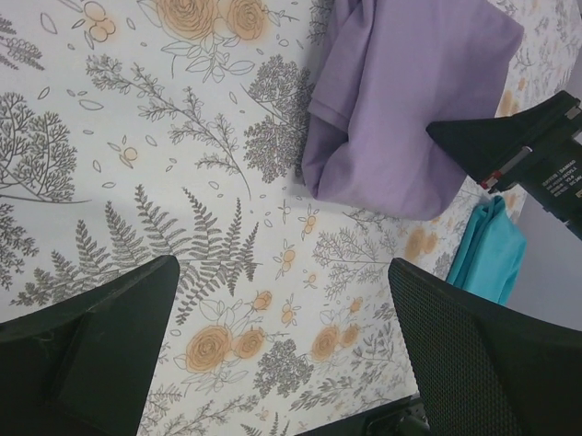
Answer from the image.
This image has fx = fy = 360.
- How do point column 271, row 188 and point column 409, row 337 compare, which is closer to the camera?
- I'd say point column 409, row 337.
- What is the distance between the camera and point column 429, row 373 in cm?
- The camera is 10.7 cm from point column 429, row 373.
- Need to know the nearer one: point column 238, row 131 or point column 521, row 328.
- That's point column 521, row 328.
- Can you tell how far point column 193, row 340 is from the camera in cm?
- Approximately 26.7 cm.
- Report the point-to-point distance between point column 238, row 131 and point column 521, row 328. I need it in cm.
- Roughly 20.9 cm in a straight line.
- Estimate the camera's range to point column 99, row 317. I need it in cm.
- I'd estimate 8.7 cm.
